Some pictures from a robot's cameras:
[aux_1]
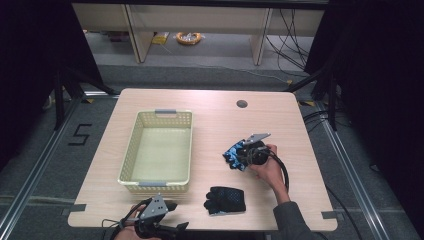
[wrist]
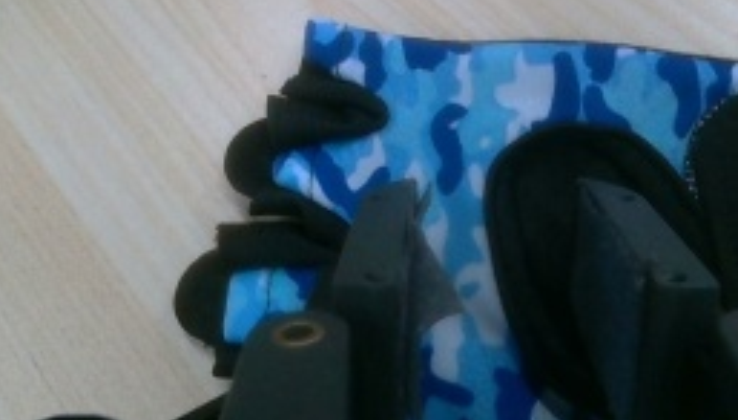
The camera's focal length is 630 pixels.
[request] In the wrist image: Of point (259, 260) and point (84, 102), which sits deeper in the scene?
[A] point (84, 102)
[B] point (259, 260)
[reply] [A]
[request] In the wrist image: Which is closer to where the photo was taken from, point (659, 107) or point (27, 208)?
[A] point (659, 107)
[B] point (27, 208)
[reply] [A]
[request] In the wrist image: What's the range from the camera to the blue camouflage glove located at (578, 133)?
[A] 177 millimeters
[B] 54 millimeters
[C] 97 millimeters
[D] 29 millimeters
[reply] [C]
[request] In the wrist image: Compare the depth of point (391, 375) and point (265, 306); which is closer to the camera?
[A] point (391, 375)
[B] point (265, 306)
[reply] [A]
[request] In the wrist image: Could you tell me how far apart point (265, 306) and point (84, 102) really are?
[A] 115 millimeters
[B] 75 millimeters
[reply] [B]
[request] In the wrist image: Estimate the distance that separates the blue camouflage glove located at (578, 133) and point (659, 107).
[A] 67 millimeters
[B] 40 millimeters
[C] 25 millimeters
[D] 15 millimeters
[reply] [D]
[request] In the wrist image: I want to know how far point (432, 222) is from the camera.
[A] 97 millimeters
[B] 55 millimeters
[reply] [A]
